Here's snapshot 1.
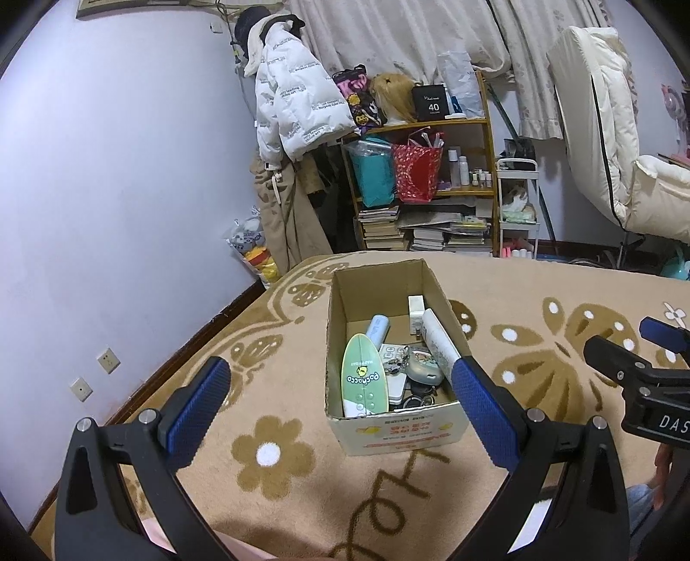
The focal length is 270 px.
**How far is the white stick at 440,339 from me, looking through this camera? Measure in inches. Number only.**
11.3

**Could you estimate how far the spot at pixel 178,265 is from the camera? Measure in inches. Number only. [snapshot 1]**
42.4

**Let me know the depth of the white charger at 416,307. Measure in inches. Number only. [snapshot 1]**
15.4

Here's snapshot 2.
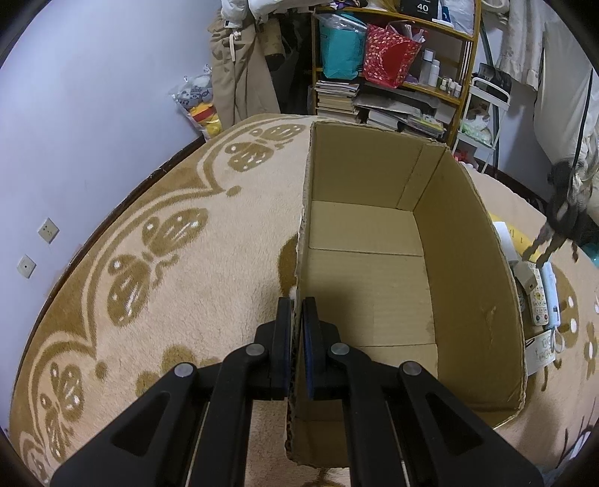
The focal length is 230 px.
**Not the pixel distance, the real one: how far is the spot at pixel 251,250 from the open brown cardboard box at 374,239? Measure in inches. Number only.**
5.4

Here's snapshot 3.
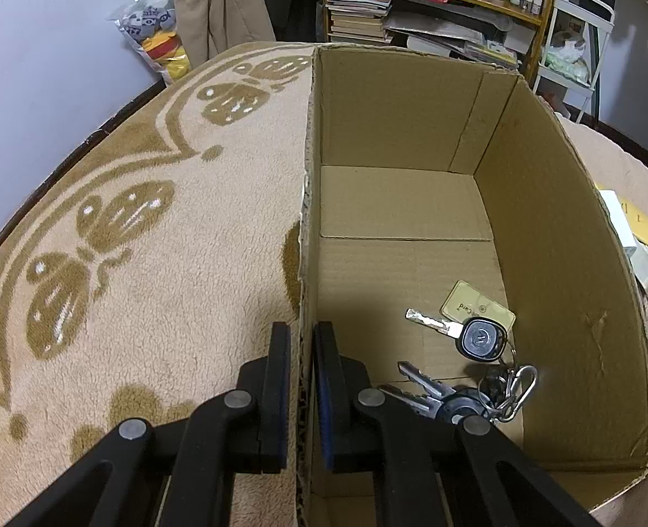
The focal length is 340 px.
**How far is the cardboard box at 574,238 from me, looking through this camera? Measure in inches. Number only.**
5.7

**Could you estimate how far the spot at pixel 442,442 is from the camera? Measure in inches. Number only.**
2.7

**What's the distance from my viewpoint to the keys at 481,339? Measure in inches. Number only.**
7.5

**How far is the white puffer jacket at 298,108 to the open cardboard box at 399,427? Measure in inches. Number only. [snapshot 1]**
38.4

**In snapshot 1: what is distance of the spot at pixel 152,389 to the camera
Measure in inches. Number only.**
36.4

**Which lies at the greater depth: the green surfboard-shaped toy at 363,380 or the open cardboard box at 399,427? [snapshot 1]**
green surfboard-shaped toy

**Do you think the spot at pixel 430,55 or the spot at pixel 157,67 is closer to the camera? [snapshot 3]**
spot at pixel 430,55

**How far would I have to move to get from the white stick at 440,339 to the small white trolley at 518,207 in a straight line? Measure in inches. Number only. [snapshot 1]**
40.6

